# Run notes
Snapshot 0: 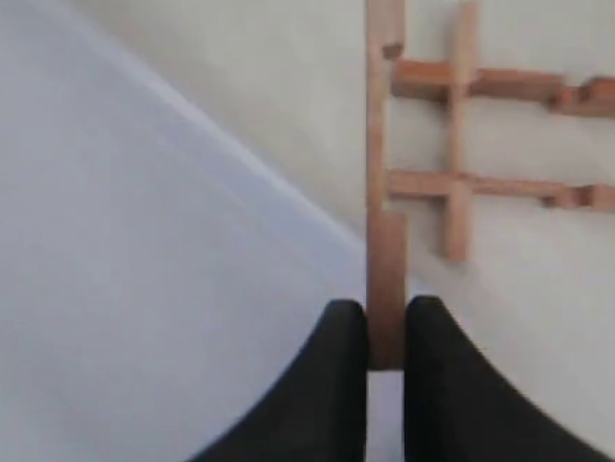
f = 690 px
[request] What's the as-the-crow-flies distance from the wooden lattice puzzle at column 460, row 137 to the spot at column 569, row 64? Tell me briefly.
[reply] ~4.4 centimeters
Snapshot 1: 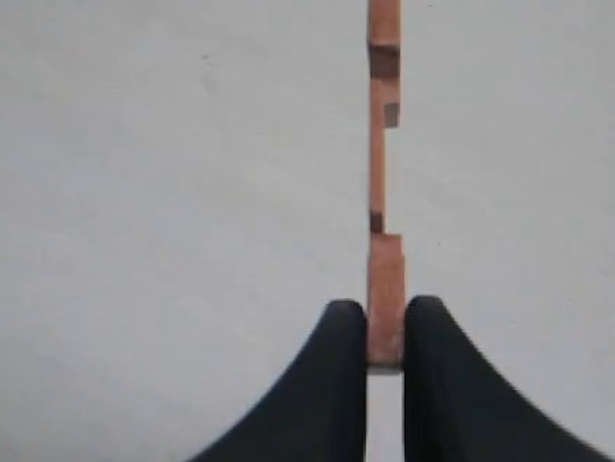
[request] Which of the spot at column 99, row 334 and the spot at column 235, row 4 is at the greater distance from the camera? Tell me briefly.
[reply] My answer is the spot at column 235, row 4.
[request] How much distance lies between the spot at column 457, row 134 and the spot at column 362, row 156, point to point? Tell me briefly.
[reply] I get 4.4 centimeters.
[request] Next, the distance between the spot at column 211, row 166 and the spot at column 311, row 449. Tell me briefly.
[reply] Roughly 22.3 centimeters in a straight line.
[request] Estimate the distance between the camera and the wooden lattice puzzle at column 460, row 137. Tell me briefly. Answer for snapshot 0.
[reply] Its depth is about 20.6 centimeters.
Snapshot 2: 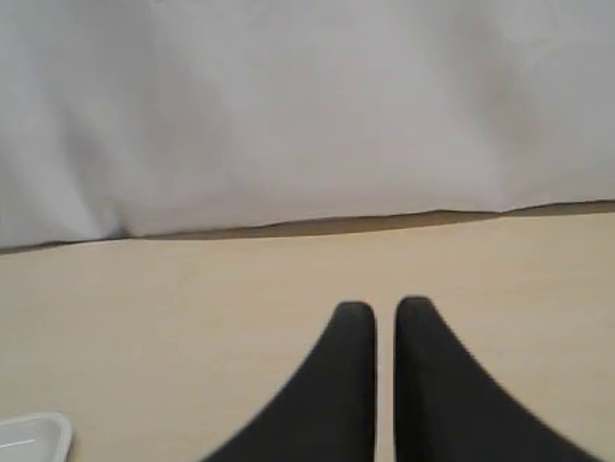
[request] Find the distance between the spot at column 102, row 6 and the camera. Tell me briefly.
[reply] About 62.5 centimeters from the camera.
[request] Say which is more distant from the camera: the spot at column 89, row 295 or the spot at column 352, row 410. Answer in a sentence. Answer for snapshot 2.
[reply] The spot at column 89, row 295 is the more distant one.
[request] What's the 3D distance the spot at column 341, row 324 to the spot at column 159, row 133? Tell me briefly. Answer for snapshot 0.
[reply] 12.7 centimeters
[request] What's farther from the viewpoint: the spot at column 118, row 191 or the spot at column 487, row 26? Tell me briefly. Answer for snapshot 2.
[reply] Farther: the spot at column 118, row 191
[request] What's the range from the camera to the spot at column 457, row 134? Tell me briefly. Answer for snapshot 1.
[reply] I'd say 30.0 centimeters.
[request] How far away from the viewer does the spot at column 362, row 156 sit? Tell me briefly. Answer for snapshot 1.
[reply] It's about 29.3 centimeters away.
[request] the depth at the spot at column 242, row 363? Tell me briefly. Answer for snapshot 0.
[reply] Looks like 21.1 centimeters.
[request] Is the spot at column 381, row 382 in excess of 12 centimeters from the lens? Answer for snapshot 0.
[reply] Yep.
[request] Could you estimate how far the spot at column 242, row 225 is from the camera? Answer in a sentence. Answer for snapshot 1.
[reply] The camera is 27.8 centimeters from the spot at column 242, row 225.
